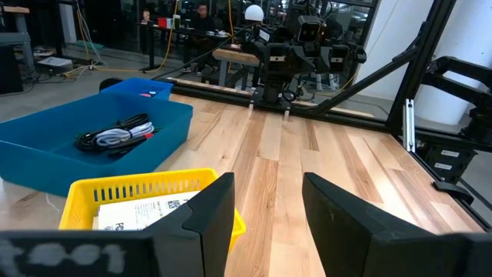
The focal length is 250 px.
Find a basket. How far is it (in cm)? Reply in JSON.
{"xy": [135, 85], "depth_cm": 63.1}
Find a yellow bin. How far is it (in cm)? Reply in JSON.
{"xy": [134, 187], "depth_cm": 28.0}
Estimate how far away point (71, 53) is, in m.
4.246
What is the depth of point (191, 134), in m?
0.528
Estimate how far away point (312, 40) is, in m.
0.540
